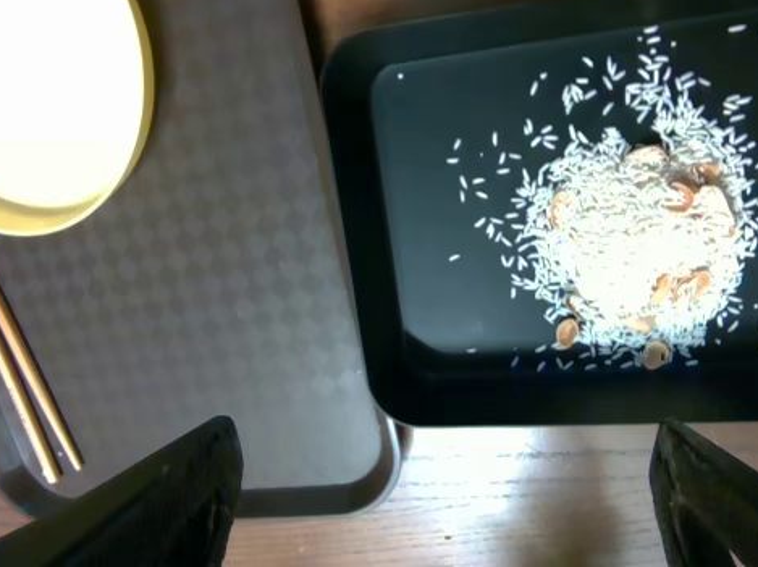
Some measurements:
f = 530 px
I need the approach-axis distance from the fingertips to the black tray at column 429, row 79. Answer in mm.
about 201 mm
Is the gripper to the left of the pale yellow plate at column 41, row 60 in the image?
no
From the camera's perspective on the wrist, up or down to point at the black tray at column 429, row 79?
up
How far does the arm still need to advance before the fingertips are even with the pale yellow plate? Answer in mm.
about 240 mm
teleop check: sideways distance from claw to the black tray at column 429, row 79? Answer in mm.
left 6 mm
